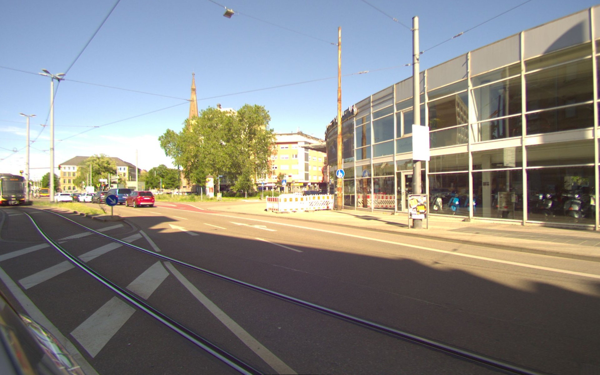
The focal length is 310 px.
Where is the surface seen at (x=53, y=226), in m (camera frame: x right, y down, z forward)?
(-10.65, 1.71, 13.73)

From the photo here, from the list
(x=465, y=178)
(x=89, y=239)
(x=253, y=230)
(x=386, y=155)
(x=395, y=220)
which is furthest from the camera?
(x=465, y=178)

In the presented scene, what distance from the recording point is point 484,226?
11.5m

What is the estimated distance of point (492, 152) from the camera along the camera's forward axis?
1363 cm

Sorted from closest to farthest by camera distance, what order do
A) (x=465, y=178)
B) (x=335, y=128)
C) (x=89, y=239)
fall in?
(x=89, y=239)
(x=335, y=128)
(x=465, y=178)

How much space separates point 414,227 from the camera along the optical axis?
1165 centimetres

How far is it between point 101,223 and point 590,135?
20320mm

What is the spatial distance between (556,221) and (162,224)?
52.0 feet

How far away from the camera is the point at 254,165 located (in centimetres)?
6184

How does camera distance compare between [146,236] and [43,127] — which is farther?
[43,127]

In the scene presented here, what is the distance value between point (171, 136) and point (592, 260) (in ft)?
257

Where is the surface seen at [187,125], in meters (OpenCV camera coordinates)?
(-27.34, -15.00, 79.18)

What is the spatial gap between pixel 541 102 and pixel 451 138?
25.9 ft

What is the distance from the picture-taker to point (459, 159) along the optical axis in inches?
599

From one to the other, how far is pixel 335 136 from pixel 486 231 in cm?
1624

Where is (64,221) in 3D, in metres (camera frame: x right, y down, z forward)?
(-11.94, 1.77, 16.14)

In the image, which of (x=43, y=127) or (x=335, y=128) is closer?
(x=43, y=127)

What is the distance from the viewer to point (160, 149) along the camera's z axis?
7504 centimetres

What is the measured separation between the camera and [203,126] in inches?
2696

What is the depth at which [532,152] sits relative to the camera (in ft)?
41.0

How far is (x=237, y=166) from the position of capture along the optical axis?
64.4m

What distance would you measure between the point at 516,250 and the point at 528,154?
6701 mm

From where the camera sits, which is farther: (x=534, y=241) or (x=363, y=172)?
(x=363, y=172)
